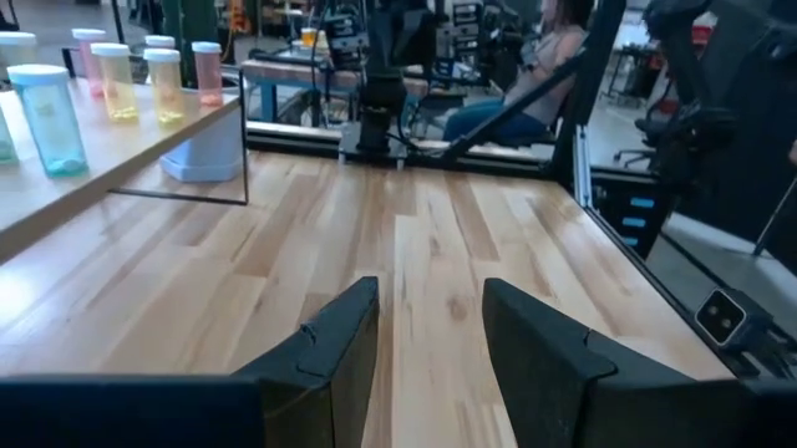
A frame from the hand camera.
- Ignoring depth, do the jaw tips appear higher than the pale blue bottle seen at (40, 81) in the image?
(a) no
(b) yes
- a
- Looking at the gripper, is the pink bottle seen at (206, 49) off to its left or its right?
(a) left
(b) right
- a
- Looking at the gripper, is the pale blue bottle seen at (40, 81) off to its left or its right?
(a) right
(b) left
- b
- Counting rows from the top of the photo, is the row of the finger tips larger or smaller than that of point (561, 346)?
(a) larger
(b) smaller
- b
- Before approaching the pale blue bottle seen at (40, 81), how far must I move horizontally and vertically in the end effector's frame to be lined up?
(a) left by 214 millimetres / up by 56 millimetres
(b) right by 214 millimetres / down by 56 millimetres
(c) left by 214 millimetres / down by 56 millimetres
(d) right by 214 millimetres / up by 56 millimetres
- a
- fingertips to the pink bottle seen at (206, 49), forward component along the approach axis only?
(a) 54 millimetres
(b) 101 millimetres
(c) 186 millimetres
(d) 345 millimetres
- d
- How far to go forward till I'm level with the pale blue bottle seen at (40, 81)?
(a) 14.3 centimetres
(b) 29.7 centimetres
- a
